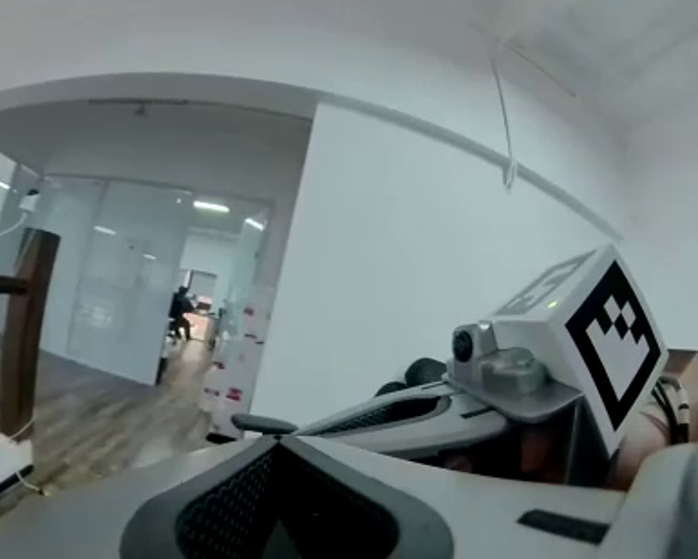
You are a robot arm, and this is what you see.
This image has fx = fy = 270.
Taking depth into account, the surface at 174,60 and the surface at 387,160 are 115 cm apart.
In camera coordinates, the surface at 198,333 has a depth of 413 cm.
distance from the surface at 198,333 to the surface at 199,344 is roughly 20 cm
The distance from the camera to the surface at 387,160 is 123 cm.
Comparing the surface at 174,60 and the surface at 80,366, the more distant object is the surface at 80,366.
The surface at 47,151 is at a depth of 201 cm.
